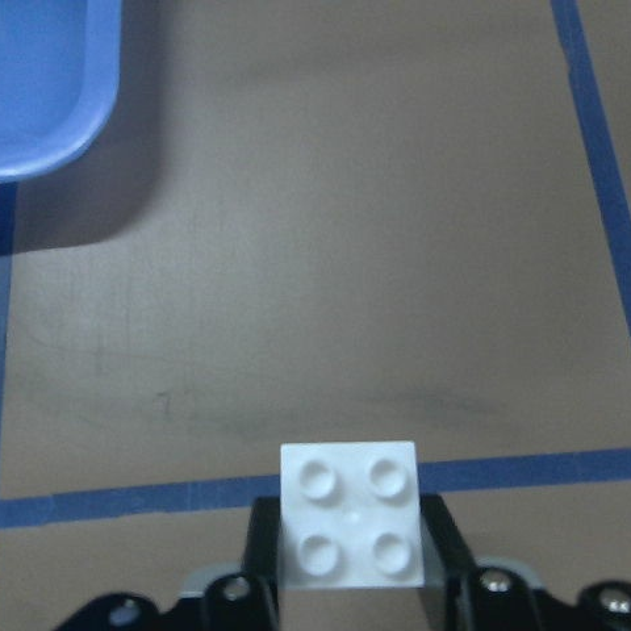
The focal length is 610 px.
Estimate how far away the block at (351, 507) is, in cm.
13.1
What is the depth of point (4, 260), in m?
0.248
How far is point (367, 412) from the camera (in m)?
0.213
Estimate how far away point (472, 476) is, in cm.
20.2
